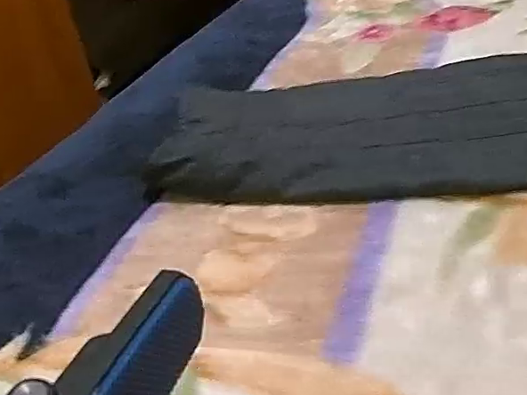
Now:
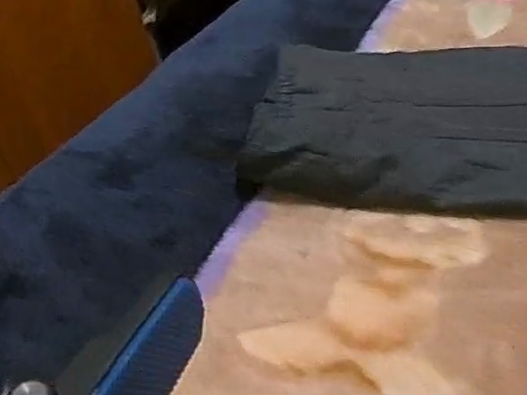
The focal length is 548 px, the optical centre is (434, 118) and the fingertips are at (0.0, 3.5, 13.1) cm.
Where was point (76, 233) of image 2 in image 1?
[25, 231]
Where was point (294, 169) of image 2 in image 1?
[182, 175]
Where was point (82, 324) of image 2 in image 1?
[27, 289]
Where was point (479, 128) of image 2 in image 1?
[326, 138]
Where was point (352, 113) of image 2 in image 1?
[230, 133]
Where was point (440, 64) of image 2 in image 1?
[308, 95]
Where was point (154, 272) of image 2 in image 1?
[79, 253]
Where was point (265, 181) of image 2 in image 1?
[164, 187]
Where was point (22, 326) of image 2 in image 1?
out of view
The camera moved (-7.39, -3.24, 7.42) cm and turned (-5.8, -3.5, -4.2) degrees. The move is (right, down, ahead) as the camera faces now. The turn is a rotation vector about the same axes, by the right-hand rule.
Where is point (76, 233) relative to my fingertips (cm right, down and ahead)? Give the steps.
Same point in image 1: (25, 231)
Lens distortion: noticeable, but triangulation still works here
With the camera's turn undone = (25, 231) rotated by (5.8, 3.5, 4.2) degrees = (75, 143)
Shift in y = 143 − 233 = -90 px
Pixels from centre = 143 − 118 = 25 px
Depth = (focal length × move down − pixels from centre × move ahead) ÷ shift = (548 × (-3.24) − 25 × 7.42) ÷ (-90) = (-1775.52 − 185.5) ÷ (-90) = -1961.02 ÷ (-90) = 21.8 cm
Right of the camera ≈ -17.2 cm
Down from the camera ≈ 5.5 cm
From the fingertips = (right, down, depth) − fingertips = (-17.2, 5.5, 21.8) − (0.0, 3.5, 13.1) = (-17.2, 2.0, 8.7) cm
Between the fingers? no
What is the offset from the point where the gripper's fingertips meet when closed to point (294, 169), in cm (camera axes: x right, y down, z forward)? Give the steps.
Same point in image 1: (182, 175)
Lens distortion: too large to triangulate
Depth ≈ 25.8 cm
Right of the camera ≈ -6.8 cm
Down from the camera ≈ 2.4 cm
From the fingertips = (right, down, depth) − fingertips = (-6.8, 2.4, 25.8) − (0.0, 3.5, 13.1) = (-6.8, -1.1, 12.7) cm
Between the fingers? no
